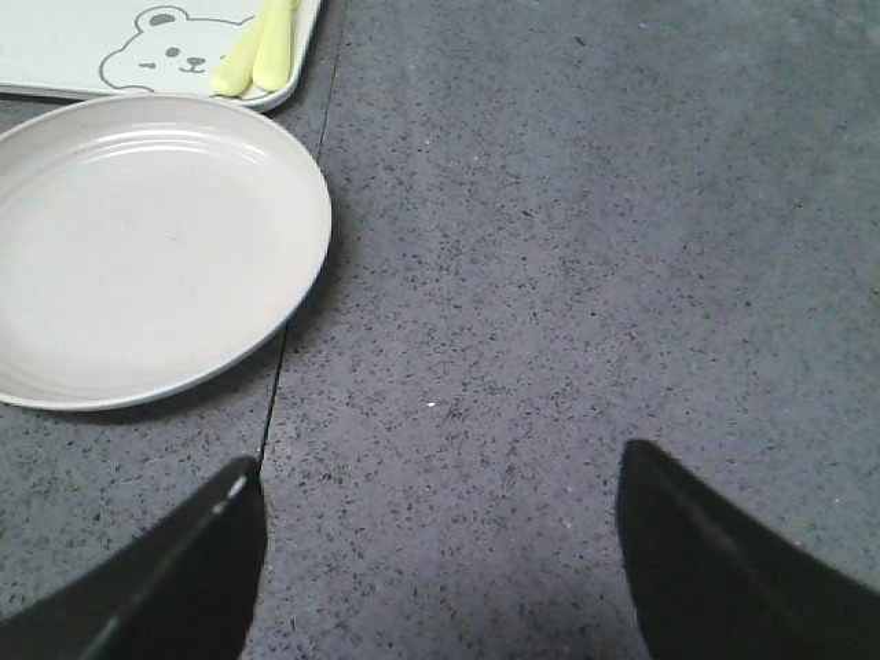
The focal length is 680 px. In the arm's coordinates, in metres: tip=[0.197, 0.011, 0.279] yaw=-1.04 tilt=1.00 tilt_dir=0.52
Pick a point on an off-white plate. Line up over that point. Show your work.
Off-white plate: pixel (136, 246)
Where the gripper would land: below the picture
Offset right in the picture: about -0.157 m
Offset up in the picture: about 0.198 m
Picture right, in the arm's axes = (cos(yaw), sin(yaw)) = (cos(-1.04), sin(-1.04)) = (0.506, -0.862)
Picture up, in the arm's axes = (-sin(yaw), cos(yaw)) = (0.862, 0.506)
Move = offset right * picture right + offset up * picture up = -0.157 * (0.506, -0.862) + 0.198 * (0.862, 0.506) = (0.091, 0.236) m
Goal = tip + move = (0.197, 0.011) + (0.091, 0.236) = (0.288, 0.247) m
Length of the move = sqrt(0.091^2 + 0.236^2) = 0.253 m
Lined up already (within 0.02 m)? 0.253 >= 0.02, so no
